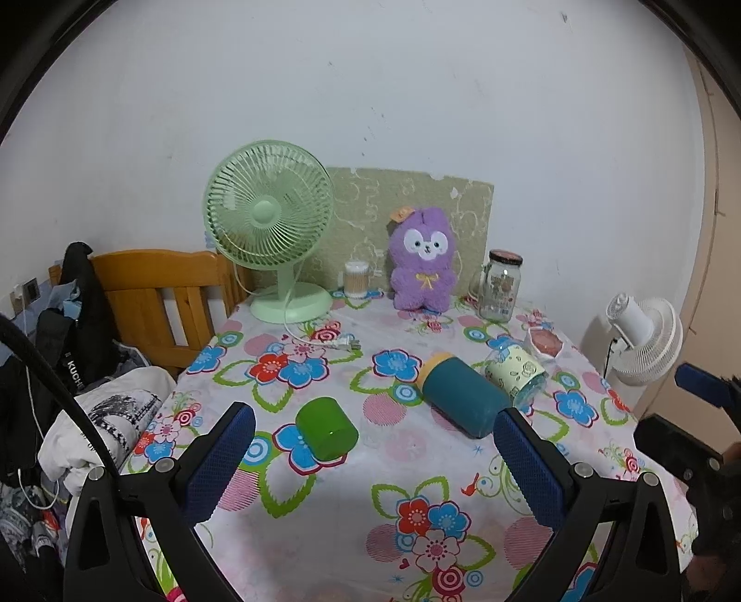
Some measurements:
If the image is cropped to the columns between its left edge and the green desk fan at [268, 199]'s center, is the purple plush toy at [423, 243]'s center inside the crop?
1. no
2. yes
1
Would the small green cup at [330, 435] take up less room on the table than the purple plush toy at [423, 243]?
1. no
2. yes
2
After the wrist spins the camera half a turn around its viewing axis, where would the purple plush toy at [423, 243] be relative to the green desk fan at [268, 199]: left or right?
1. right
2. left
2
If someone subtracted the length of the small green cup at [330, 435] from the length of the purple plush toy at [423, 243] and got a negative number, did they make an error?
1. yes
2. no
1
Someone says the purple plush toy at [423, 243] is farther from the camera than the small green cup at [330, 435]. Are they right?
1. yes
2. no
1
